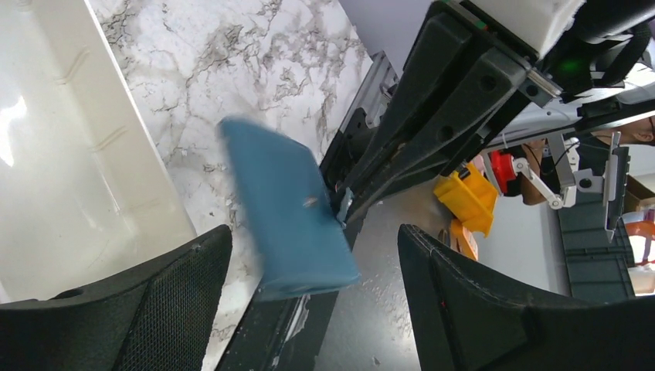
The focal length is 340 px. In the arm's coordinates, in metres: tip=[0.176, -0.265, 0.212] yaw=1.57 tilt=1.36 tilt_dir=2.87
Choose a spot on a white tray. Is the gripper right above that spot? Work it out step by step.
White tray: at (94, 218)
Where the gripper would land: (278, 238)
Gap right in the picture ≈ -0.029 m
Gap up in the picture ≈ 0.035 m
Picture right, in the arm's axes = (cos(yaw), sin(yaw)) = (cos(1.57), sin(1.57)) = (0.001, 1.000)
Picture up, in the arm's axes = (-sin(yaw), cos(yaw)) = (-1.000, 0.001)
Move = gap right × picture right + gap up × picture up = -0.029 × (0.001, 1.000) + 0.035 × (-1.000, 0.001) = (-0.035, -0.029) m
New position = tip + move = (0.176, -0.265) + (-0.035, -0.029) = (0.141, -0.294) m
Length of the move = √((-0.035)² + (-0.029)²) = 0.045 m
Lined up (within 0.02 m)? 0.045 ≥ 0.02, so no
